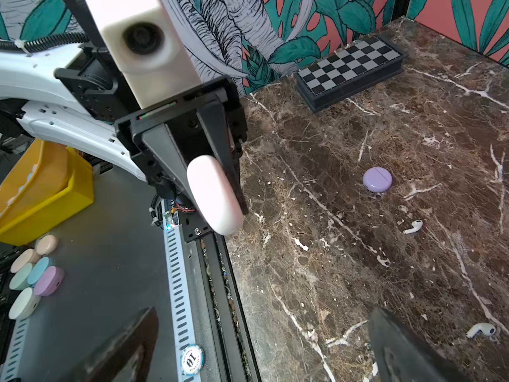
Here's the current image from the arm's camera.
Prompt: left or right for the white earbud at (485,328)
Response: Right.

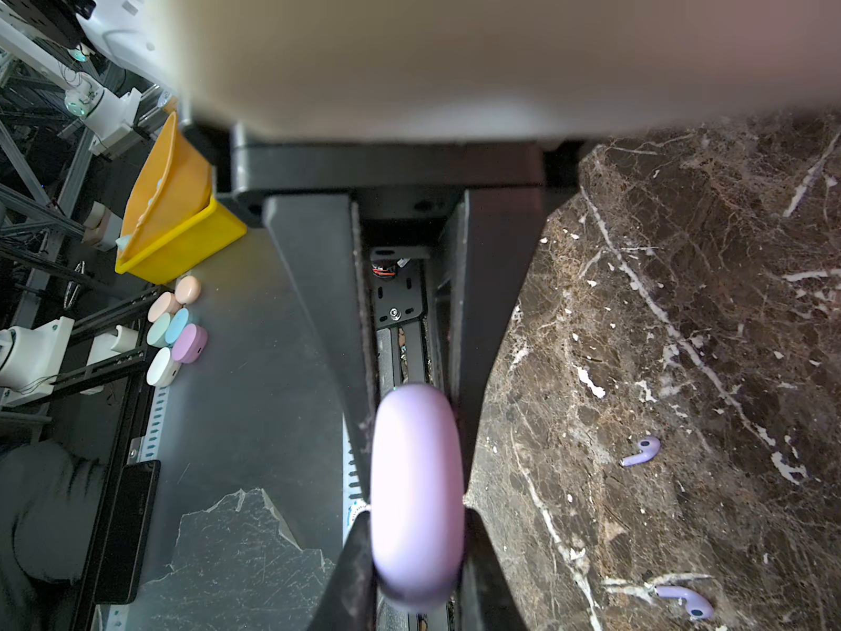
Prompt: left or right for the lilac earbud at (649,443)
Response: Right.

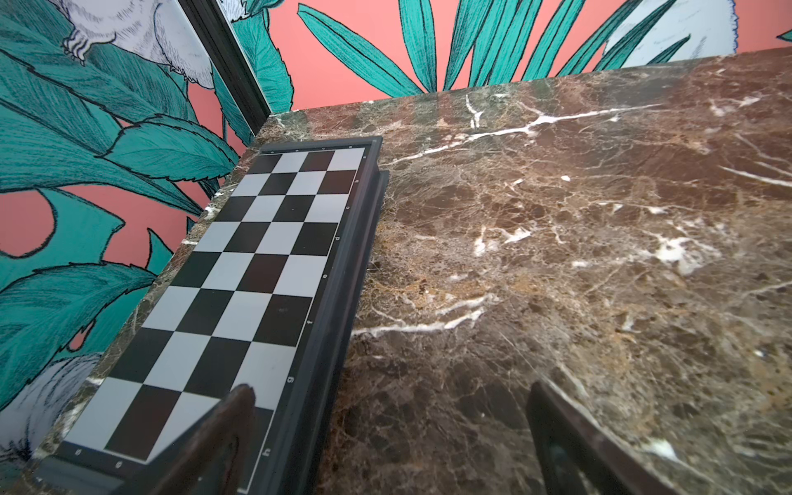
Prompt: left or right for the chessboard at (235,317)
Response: Left.

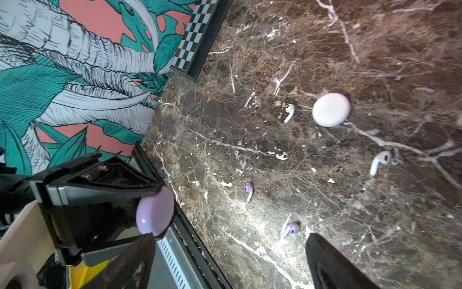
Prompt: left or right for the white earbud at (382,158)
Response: Right.

